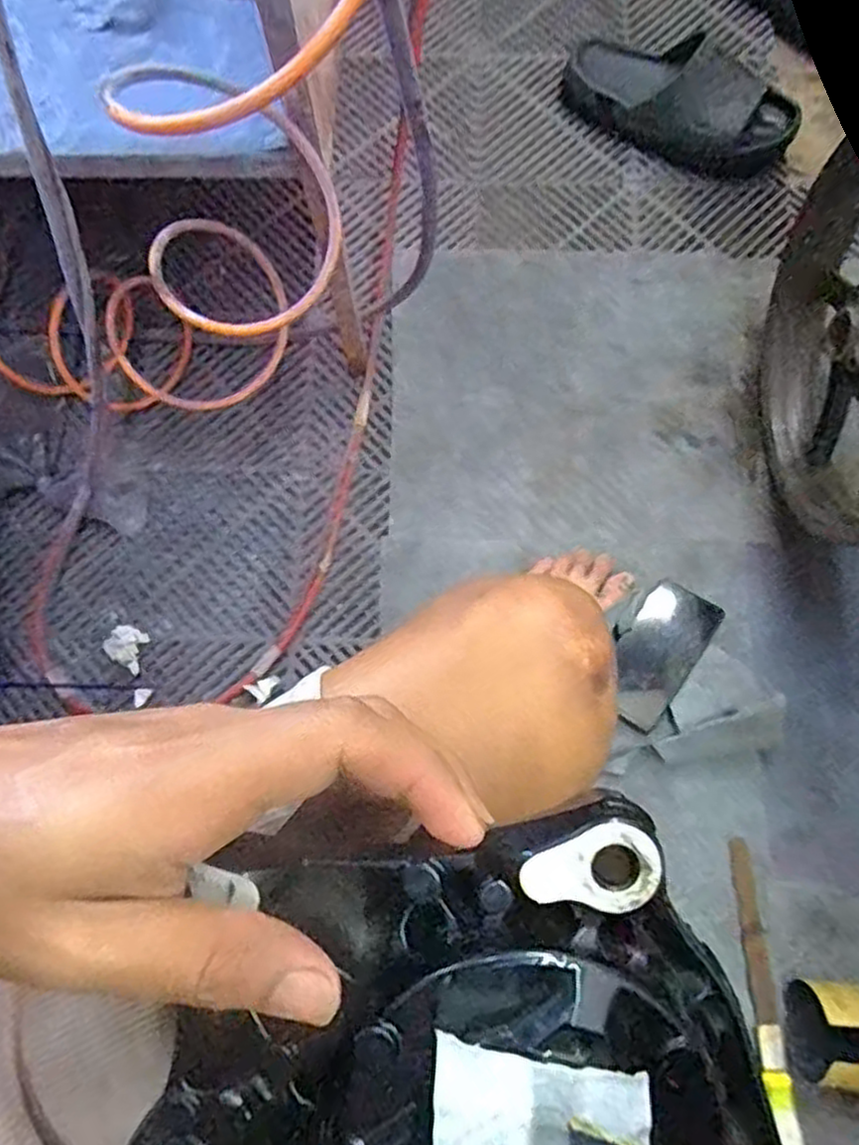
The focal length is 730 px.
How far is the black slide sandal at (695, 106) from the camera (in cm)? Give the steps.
Opposite edges: (575, 45), (786, 150)
Actual span across the view ≈ 28.6 cm
Span in the image = √((786 - 575)² + (150 - 45)²) = 236 px
Depth = focal length × actual span / span in the image = 730 × 28.6 / 236 = 88.5 cm
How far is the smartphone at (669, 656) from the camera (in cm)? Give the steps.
Opposite edges: (695, 594), (620, 721)
Actual span across the view ≈ 15.2 cm
Span in the image = √((695 - 620)² + (721 - 594)²) = 147 px
Depth = focal length × actual span / span in the image = 730 × 15.2 / 147 = 75.5 cm
